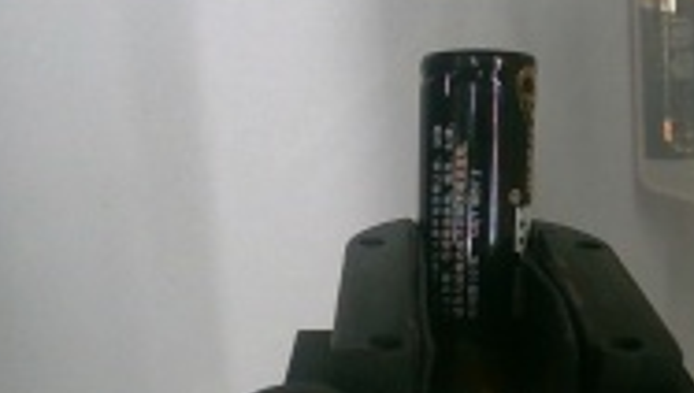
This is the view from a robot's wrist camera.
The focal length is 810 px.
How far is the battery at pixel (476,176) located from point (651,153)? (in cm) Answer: About 14 centimetres, straight-line.
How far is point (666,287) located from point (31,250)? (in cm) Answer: About 17 centimetres, straight-line.
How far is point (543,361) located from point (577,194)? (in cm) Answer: About 14 centimetres, straight-line.
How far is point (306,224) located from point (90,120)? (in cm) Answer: About 6 centimetres, straight-line.
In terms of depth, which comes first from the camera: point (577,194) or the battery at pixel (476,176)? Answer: I'd say the battery at pixel (476,176).
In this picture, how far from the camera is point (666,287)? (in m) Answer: It's roughly 0.22 metres from the lens.
